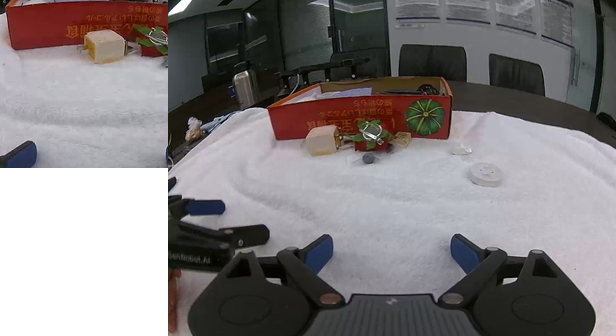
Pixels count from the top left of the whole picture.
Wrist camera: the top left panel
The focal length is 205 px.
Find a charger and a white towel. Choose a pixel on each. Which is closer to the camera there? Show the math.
Charger: at (104, 47), depth ≈ 24.9 cm
White towel: at (75, 101), depth ≈ 19.6 cm
Depths: 19.6 < 24.9
Closer: white towel
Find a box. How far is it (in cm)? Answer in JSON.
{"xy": [53, 28], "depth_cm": 27.5}
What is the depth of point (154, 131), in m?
0.171
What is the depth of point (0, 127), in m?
0.164
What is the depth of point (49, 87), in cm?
21.4
